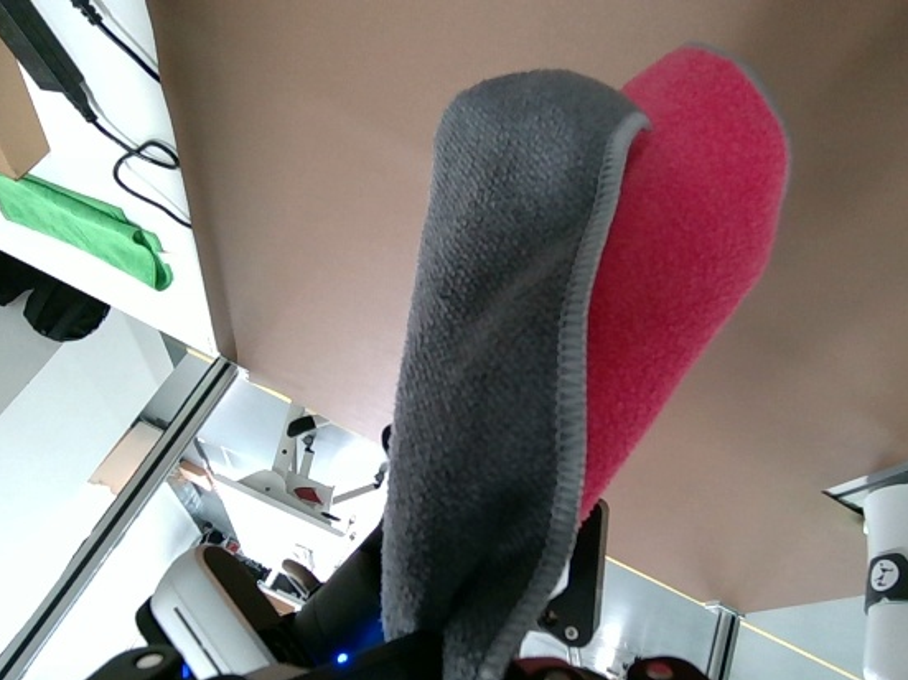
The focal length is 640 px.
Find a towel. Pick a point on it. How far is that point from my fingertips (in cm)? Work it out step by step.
Where the fingertips would meet: at (450, 629), depth ~ 16.4 cm
Towel: at (529, 149), depth ~ 13.9 cm
Forward = object depth - fingertip depth = 13.9 - 16.4 = -2.5 cm
Right of the fingertips ~ 1.9 cm
Down from the fingertips ~ -11.4 cm
Total distance = sqrt(forward**2 + right**2 + down**2) = sqrt((-2.5)**2 + 1.9**2 + (-11.4)**2) = 11.8 cm
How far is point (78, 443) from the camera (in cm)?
270.8
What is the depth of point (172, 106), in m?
0.700
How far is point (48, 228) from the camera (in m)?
1.056
